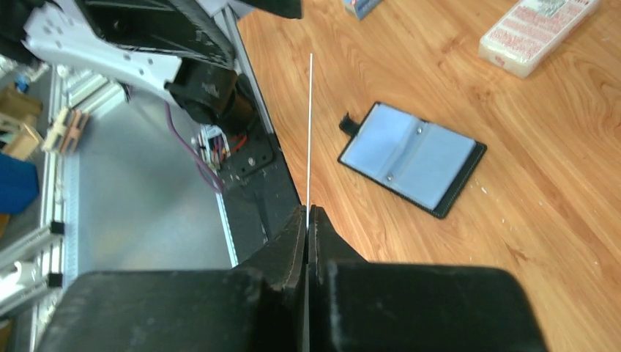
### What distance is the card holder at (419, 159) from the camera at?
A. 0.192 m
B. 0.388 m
B

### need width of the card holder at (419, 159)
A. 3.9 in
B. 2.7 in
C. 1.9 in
A

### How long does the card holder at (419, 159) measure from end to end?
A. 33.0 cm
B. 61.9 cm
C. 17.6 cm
C

